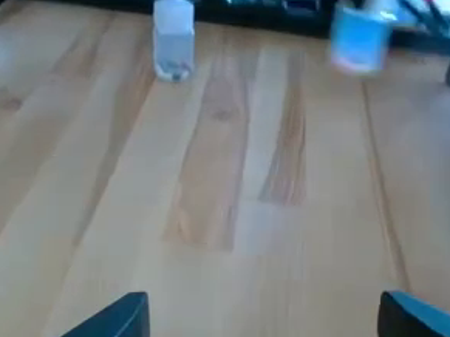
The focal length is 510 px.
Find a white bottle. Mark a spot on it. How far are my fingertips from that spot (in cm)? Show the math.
Where the fingertips would meet: pixel (281, 323), depth ≈ 10.9 cm
White bottle: pixel (172, 6), depth ≈ 40.3 cm
Forward = object depth - fingertip depth = 40.3 - 10.9 = 29.4 cm
Right of the fingertips ≈ -5.8 cm
Down from the fingertips ≈ -20.2 cm
Straight-line distance = √(forward² + right² + down²) = √(29.4² + (-5.8)² + (-20.2)²) = 36.1 cm
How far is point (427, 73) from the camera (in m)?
0.491
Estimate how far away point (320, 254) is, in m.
0.300
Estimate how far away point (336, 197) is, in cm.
34.1
